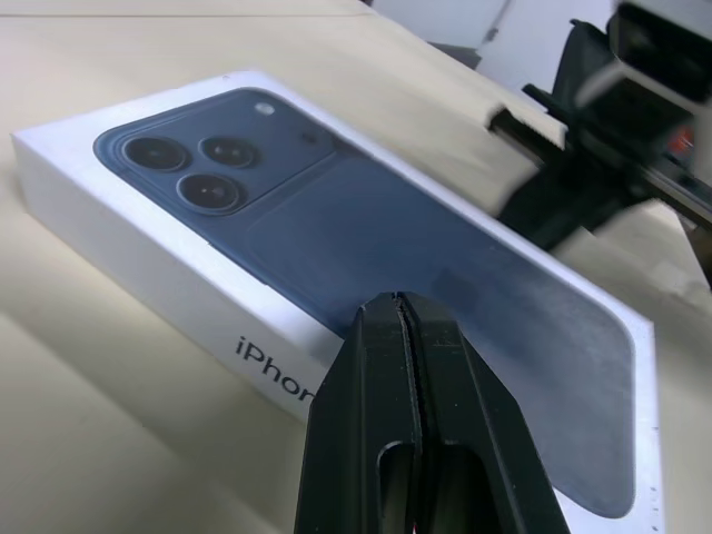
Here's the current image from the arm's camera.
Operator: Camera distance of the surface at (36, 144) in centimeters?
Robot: Approximately 10.7 centimetres.
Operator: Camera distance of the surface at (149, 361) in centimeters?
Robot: Approximately 10.4 centimetres.
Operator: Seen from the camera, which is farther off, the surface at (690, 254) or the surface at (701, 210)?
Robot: The surface at (690, 254).
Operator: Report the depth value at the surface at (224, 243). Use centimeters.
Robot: Approximately 10.4 centimetres.
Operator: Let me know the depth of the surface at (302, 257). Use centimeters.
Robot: Approximately 11.2 centimetres.
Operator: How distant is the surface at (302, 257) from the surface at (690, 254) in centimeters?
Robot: Approximately 37.6 centimetres.
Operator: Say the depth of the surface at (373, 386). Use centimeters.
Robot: Approximately 6.4 centimetres.
